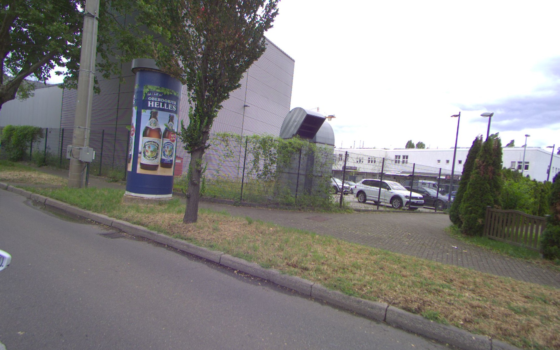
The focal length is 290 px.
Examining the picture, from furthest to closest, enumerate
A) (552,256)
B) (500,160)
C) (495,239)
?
1. (500,160)
2. (495,239)
3. (552,256)

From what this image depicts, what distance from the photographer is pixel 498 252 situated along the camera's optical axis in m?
7.89

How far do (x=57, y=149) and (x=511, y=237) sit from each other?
80.8 ft

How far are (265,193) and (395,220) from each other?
563 centimetres

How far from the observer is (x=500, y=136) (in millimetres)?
9613

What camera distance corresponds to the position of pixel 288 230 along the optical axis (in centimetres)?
701

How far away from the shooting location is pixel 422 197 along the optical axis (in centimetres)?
1699

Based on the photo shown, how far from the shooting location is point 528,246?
8433mm

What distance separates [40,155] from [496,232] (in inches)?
1041

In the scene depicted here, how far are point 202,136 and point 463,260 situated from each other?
6517 mm

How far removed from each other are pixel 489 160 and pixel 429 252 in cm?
473

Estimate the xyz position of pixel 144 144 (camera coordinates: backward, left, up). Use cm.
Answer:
(-850, 405, 110)

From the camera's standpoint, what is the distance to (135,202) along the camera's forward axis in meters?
8.50

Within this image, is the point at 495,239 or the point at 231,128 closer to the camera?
the point at 495,239

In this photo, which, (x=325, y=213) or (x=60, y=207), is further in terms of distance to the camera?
(x=325, y=213)

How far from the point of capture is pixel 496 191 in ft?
31.1

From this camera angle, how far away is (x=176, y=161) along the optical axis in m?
9.39

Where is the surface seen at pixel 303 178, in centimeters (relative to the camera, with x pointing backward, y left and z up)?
(-1334, -103, 21)

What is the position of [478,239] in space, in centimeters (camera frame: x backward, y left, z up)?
(-912, -626, -172)

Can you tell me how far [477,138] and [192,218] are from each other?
10373 millimetres

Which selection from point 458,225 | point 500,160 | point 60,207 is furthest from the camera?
point 458,225

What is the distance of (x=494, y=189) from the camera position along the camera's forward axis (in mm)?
9524
